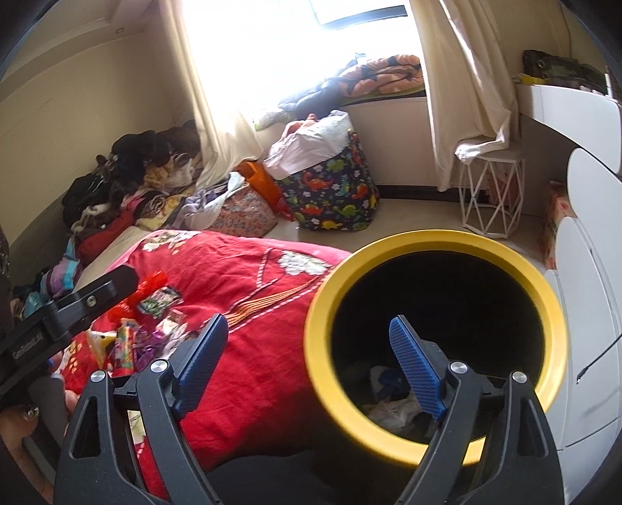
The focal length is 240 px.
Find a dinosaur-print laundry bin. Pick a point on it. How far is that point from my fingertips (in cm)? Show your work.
Where the fingertips would meet: pixel (311, 321), depth ≈ 12.9 cm
Dinosaur-print laundry bin: pixel (318, 167), depth ≈ 106.8 cm
Ahead = object depth − fingertip depth = 106.8 − 12.9 = 93.9 cm
Right of the fingertips ≈ 4.3 cm
Down from the fingertips ≈ -45.0 cm
Total distance = √(ahead² + right² + down²) = √(93.9² + 4.3² + (-45.0)²) = 104.2 cm
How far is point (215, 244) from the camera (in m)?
0.454
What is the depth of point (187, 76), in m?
1.247
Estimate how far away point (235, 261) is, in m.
0.385
